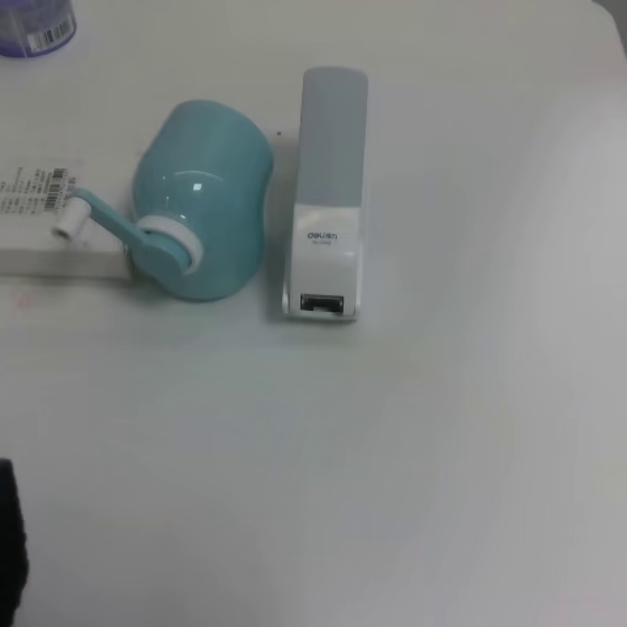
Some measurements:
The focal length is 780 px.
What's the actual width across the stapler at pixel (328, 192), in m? Around 0.03 m, I'd say.
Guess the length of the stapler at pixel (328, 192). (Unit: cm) I'd put the stapler at pixel (328, 192) at 14 cm.
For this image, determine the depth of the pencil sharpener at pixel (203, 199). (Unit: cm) Depth: 39 cm.
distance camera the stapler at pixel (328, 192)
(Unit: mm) I'd say 408 mm.
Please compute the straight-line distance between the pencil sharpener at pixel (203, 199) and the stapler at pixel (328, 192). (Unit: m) 0.07 m
